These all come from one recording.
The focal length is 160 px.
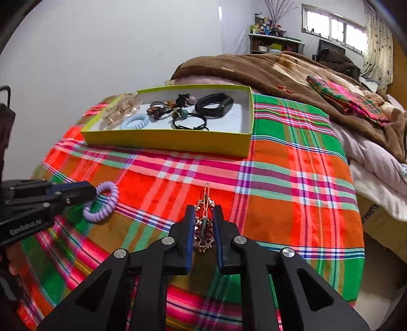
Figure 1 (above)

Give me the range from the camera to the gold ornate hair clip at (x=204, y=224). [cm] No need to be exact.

11 centimeters.

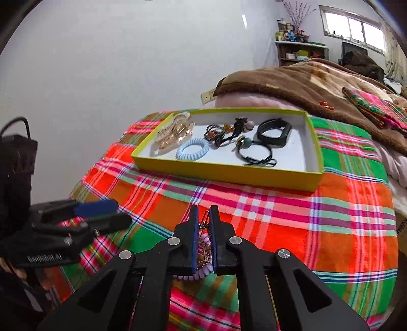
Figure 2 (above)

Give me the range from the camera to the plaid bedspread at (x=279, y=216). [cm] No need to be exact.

14 centimeters.

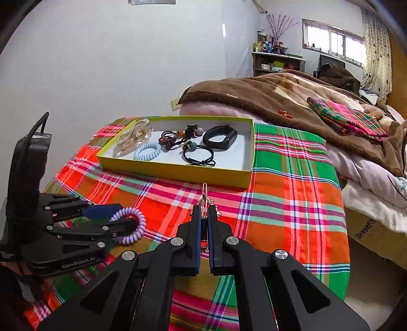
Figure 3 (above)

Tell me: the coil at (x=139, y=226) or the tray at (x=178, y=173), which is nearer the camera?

The coil.

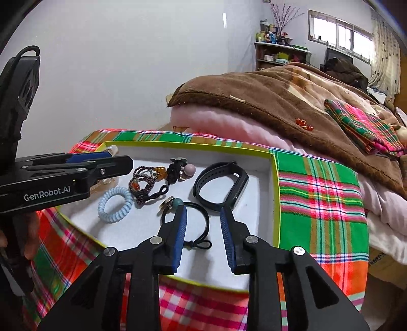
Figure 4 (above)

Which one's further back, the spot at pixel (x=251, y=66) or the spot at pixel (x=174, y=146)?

The spot at pixel (x=251, y=66).

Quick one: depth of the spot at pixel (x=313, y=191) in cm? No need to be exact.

16 centimeters.

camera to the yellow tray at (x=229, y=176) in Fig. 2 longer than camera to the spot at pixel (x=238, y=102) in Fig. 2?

No.

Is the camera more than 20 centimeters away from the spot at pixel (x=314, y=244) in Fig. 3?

No.

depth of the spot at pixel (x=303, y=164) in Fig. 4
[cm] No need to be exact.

20 centimeters.

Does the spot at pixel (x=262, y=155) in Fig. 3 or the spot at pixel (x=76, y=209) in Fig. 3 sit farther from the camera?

The spot at pixel (x=262, y=155) in Fig. 3.

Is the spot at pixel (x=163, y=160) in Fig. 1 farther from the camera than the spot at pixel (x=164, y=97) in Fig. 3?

No.

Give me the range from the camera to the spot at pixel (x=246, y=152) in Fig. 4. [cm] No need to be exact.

18 centimeters.

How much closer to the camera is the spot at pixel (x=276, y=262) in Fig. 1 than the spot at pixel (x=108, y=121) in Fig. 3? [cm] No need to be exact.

78 centimeters.

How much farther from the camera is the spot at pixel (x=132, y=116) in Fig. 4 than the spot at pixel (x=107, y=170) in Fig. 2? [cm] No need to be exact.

62 centimeters.

